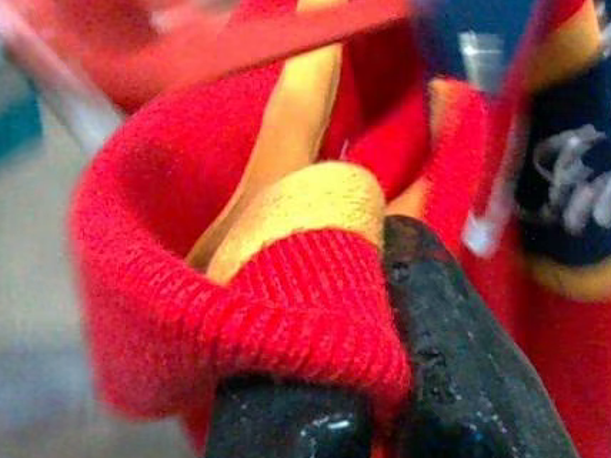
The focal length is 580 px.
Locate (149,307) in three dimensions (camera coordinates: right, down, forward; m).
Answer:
(-0.017, 0.008, 0.061)

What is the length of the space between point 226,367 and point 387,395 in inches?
0.65

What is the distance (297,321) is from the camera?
57 millimetres

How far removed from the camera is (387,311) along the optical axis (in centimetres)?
6.5

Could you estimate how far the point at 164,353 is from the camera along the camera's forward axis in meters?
0.063

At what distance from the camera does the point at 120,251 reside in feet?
0.222

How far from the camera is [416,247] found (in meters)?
0.074

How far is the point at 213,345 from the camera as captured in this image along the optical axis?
5.7cm

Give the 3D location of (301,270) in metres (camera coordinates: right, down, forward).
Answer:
(0.000, 0.005, 0.064)

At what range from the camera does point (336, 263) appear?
66mm

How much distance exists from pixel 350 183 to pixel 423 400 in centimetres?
3.1

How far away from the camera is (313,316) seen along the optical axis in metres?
0.059

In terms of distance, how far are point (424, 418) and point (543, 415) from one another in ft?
0.041

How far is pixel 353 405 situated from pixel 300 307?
0.43 inches

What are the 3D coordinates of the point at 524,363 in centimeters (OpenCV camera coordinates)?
(2.4, 1.5, 6.5)

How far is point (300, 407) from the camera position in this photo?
0.183ft
